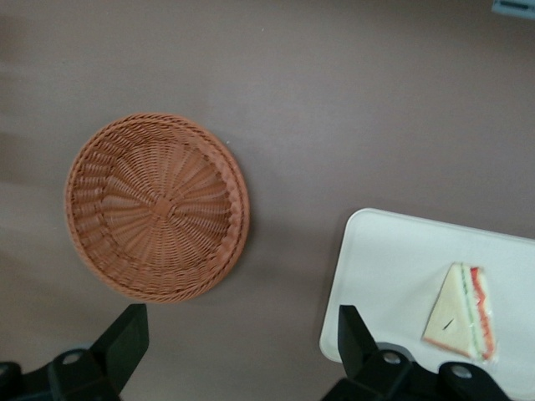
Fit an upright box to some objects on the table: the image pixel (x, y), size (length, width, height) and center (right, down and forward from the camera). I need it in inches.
round wicker basket: [157, 207]; [11.1, 11.0, 2.4]; [-6.6, 0.6, 20.4] in

